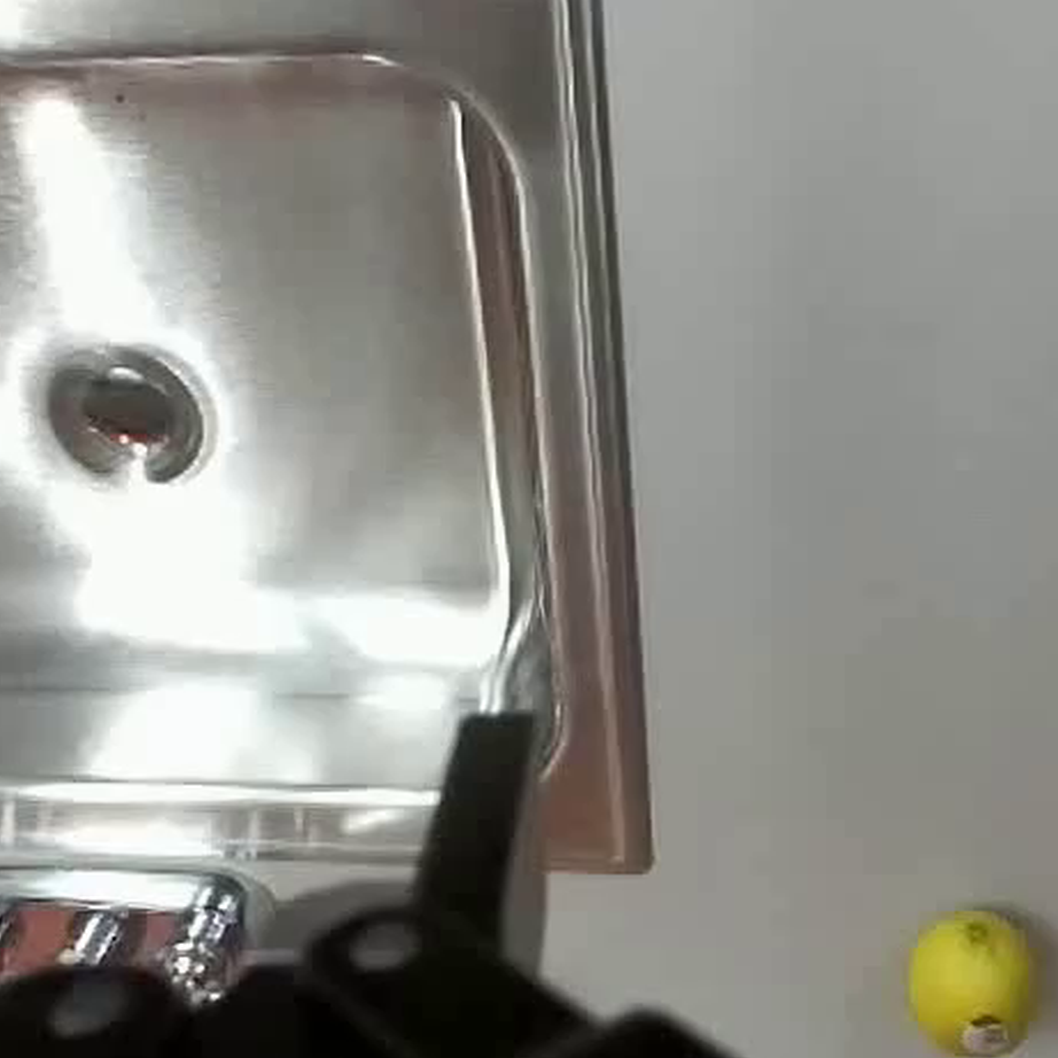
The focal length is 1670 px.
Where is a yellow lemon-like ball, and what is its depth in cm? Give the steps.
Pixel: (976, 981)
Endpoints: (974, 907), (974, 1056)
Size in the image = 1056 - 907 = 149 px
Real size ≈ 6.0 cm
Depth = focal length * real size / size in the image = 1670 * 6.0 / 149 = 67.2 cm
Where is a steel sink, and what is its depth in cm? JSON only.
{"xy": [593, 460], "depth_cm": 59.7}
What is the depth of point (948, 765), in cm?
65.1
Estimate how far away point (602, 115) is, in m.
0.54
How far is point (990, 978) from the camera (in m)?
0.67
